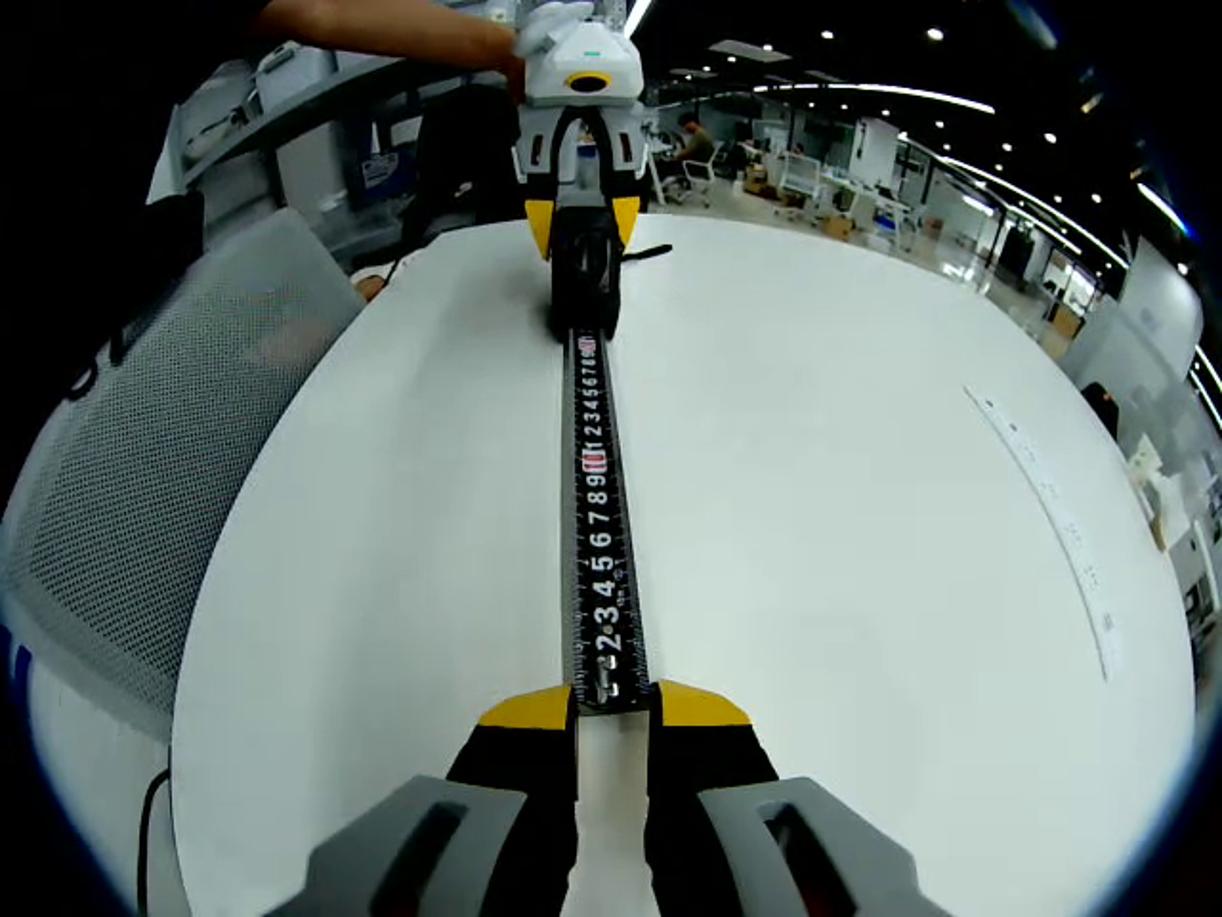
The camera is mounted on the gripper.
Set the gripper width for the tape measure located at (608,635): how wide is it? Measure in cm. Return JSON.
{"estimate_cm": 2.4}

